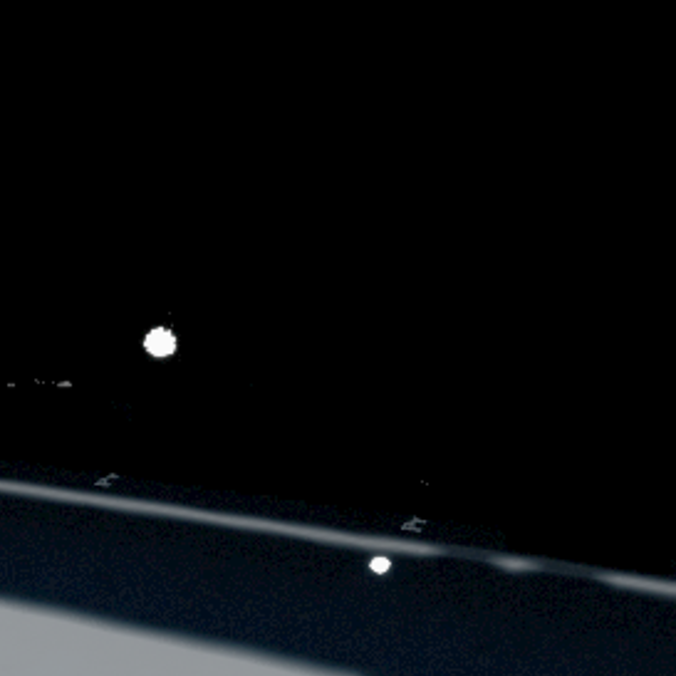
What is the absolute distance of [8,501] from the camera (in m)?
6.15

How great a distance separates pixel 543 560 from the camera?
464 cm

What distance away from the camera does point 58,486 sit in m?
6.27

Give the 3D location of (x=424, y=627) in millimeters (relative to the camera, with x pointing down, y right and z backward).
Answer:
(1650, 487, -4191)

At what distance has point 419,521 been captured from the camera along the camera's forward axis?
5223 mm

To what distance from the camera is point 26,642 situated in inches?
178

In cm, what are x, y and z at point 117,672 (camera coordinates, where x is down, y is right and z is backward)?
(186, -120, -415)

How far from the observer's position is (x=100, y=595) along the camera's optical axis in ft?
16.0

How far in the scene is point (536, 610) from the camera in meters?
4.23

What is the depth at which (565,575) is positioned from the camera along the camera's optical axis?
4480 mm

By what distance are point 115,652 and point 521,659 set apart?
2279 millimetres

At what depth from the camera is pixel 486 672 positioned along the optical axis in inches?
150

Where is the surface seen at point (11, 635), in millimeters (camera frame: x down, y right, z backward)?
(1803, -1936, -4596)
